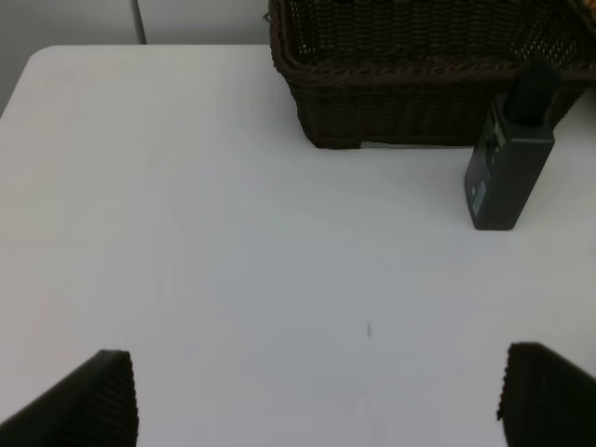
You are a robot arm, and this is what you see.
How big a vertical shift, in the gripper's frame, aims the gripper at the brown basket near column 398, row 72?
up 0.012 m

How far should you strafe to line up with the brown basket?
right 0.075 m

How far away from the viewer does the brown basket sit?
~0.456 m

